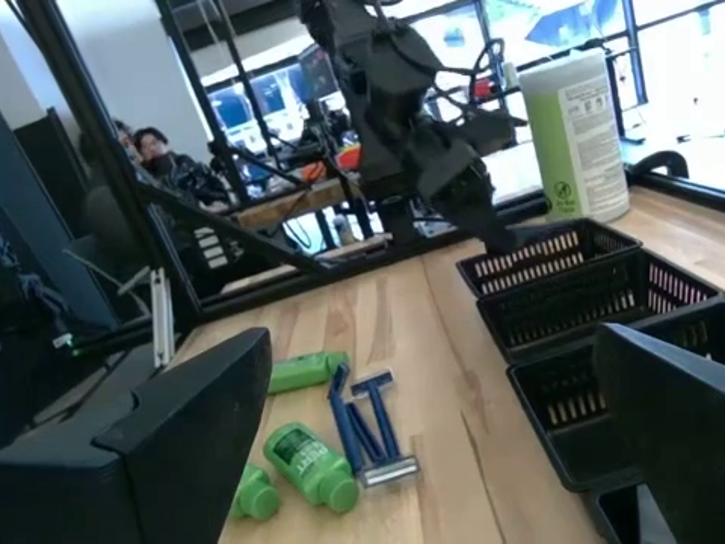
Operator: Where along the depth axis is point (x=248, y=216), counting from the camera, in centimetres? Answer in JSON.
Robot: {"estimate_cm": 181.1}
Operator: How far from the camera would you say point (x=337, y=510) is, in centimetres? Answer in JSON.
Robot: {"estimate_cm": 32.3}
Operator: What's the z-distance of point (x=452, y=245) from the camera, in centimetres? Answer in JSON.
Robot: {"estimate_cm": 74.9}
